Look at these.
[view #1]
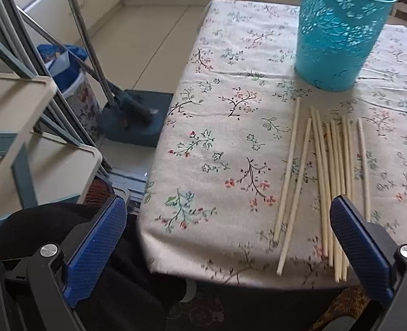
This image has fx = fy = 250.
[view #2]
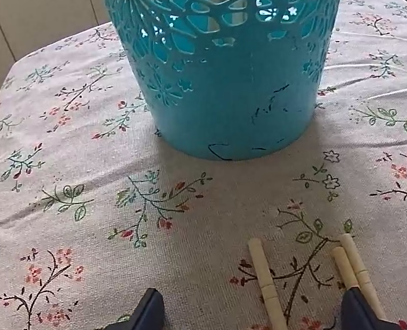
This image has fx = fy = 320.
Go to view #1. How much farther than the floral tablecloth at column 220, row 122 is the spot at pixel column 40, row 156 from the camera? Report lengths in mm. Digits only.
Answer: 110
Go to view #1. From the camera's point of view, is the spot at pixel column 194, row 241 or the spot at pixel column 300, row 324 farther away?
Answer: spot at pixel column 300, row 324
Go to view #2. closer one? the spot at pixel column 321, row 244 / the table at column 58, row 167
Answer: spot at pixel column 321, row 244
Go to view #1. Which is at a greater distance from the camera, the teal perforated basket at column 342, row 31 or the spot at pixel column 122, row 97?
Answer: spot at pixel column 122, row 97
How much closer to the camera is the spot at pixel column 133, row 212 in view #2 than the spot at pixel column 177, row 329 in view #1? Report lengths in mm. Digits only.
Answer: 395
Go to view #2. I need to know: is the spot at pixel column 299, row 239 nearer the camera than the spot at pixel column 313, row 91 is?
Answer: yes
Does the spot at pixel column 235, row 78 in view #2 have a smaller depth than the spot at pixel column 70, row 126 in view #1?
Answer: yes
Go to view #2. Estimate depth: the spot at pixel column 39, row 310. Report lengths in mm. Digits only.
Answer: 124
